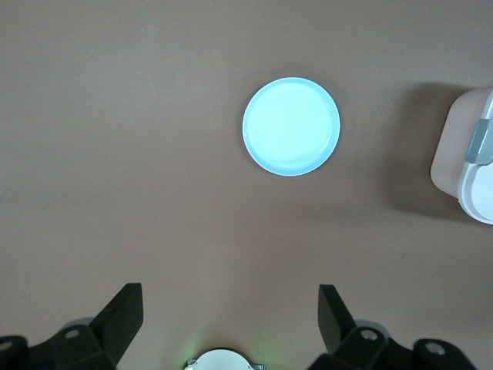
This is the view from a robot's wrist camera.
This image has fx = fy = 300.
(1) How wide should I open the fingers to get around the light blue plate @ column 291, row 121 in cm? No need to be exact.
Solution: approx. 18 cm
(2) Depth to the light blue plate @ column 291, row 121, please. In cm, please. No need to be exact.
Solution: approx. 58 cm
